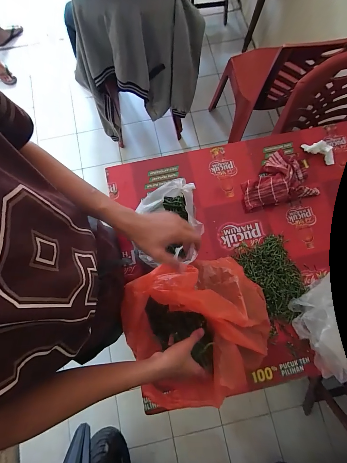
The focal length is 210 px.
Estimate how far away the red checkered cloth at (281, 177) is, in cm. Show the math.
Opposite edges: (244, 208), (319, 190)
True size ~ 26.5 cm
Size in pixels = sqrt((319 - 244)**2 + (208 - 190)**2) = 77 px
Distance = focal length * true size / size in pixels = 210 * 26.5 / 77 = 72.3 cm
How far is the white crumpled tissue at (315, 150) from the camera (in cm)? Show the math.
Opposite edges: (301, 144), (334, 164)
True size ~ 13.6 cm
Size in pixels = sqrt((334 - 301)**2 + (164 - 144)**2) = 39 px
Distance = focal length * true size / size in pixels = 210 * 13.6 / 39 = 73.2 cm
